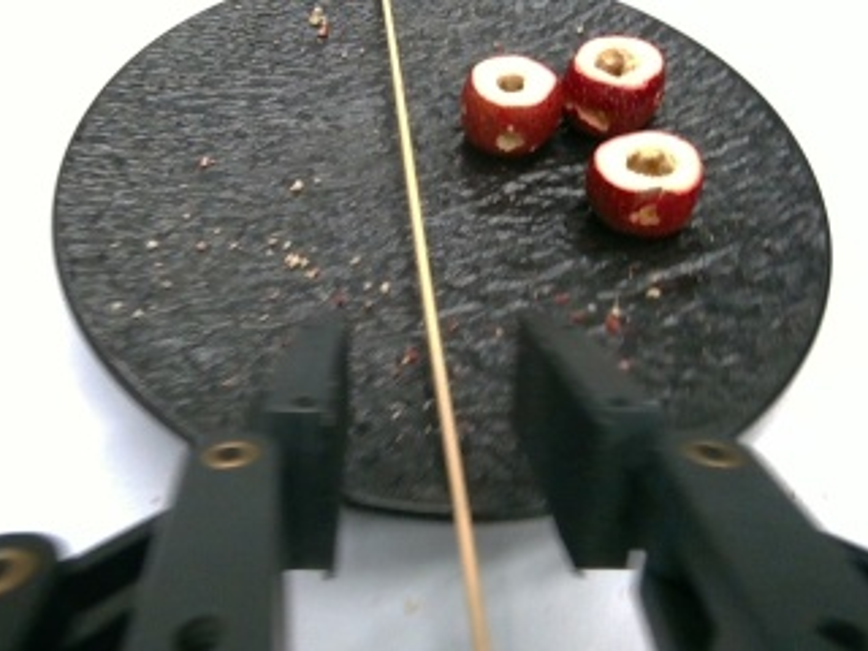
the fruit at column 508, row 99_width: 2.9 cm
the black round plate compared to the thin wooden skewer, nearer: the thin wooden skewer
the fruit at column 508, row 99 distance to camera: 17.1 cm
